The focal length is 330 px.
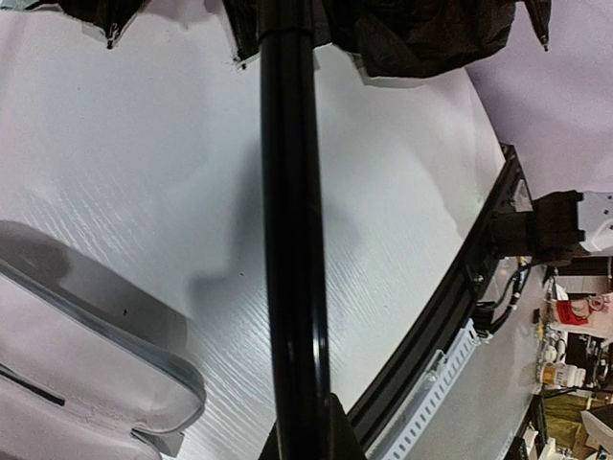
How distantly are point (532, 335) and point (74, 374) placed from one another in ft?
2.351

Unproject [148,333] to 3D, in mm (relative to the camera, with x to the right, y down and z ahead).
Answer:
(-96, 65, 189)

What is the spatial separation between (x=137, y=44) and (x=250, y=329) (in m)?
0.222

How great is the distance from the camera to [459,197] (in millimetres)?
381

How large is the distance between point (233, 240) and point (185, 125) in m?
0.087

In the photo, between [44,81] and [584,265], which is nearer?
[44,81]

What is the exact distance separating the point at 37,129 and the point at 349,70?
0.272 m

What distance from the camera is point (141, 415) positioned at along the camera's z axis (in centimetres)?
17.7

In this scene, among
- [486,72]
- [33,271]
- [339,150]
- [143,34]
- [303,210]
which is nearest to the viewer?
[303,210]

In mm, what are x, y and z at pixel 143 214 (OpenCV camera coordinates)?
(-98, -11, 192)

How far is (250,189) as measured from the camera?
234mm

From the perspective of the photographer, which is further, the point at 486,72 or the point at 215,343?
the point at 486,72

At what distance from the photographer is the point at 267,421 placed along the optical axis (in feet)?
0.746

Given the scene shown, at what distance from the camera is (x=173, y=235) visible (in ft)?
0.665

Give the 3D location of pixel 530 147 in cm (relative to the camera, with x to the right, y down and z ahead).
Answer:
(41.4, -15.2, 47.6)

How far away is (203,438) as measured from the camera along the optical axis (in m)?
0.200

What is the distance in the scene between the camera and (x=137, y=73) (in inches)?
7.51

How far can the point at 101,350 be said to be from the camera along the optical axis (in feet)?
0.550

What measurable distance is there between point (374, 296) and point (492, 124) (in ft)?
1.427

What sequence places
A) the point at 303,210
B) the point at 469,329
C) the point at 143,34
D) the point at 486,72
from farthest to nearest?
1. the point at 486,72
2. the point at 469,329
3. the point at 143,34
4. the point at 303,210

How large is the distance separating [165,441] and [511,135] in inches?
25.60

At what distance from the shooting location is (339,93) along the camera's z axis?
0.933ft

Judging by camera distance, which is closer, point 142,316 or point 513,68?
point 142,316
